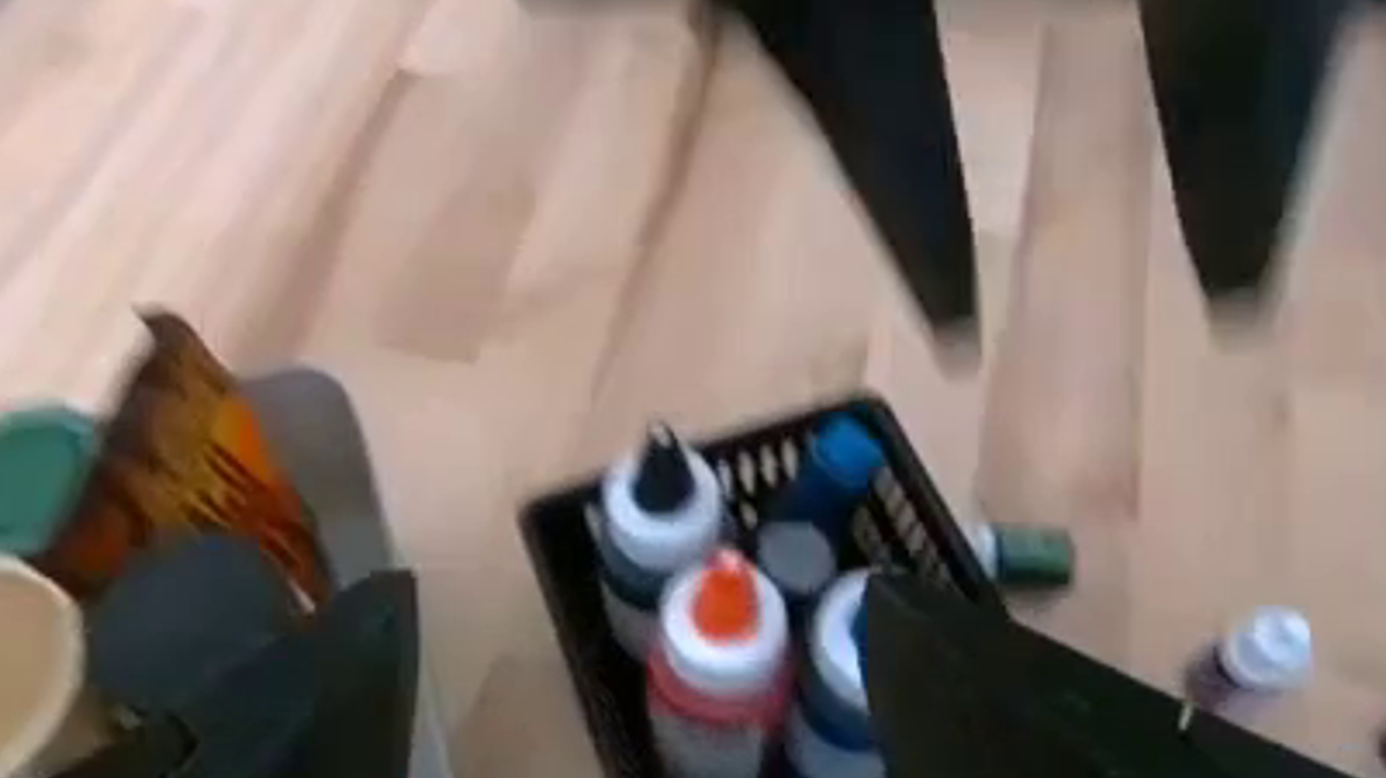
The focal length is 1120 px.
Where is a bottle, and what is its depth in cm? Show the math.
Position in the image: (717, 696)
Edges: (648, 679), (786, 679)
Size in the image = 786 - 648 = 138 px
Actual size: about 3.1 cm
Distance from the camera = focal length * actual size / size in the image = 1120 * 3.1 / 138 = 25.2 cm
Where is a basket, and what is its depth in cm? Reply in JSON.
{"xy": [907, 534], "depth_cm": 32.4}
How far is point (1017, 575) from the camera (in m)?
0.338
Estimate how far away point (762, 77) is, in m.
0.488
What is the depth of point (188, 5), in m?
0.560
